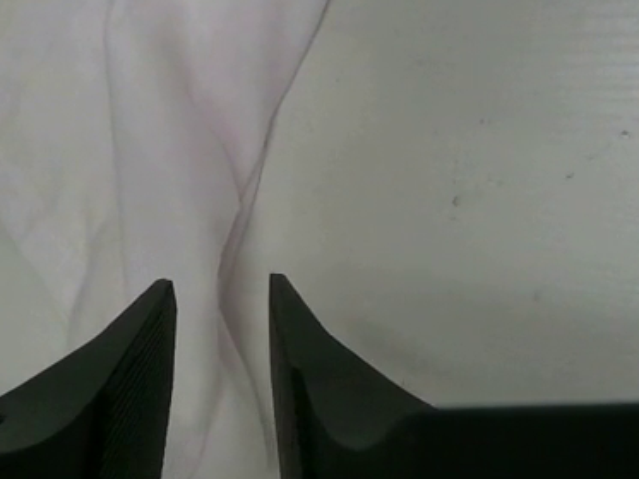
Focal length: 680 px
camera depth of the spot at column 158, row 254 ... 24.0 cm.
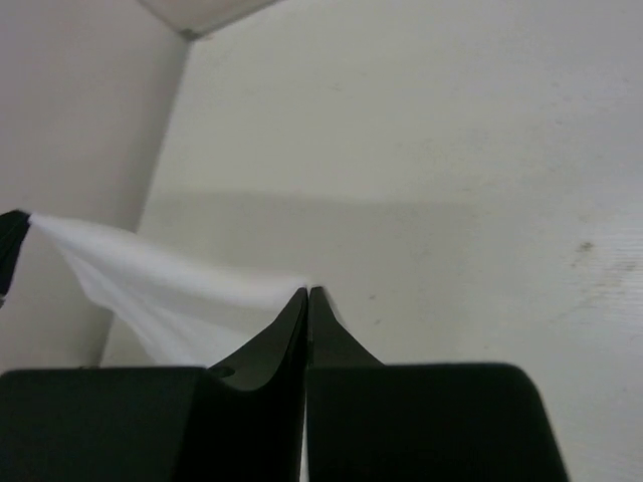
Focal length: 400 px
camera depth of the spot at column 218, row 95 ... 69.7 cm.
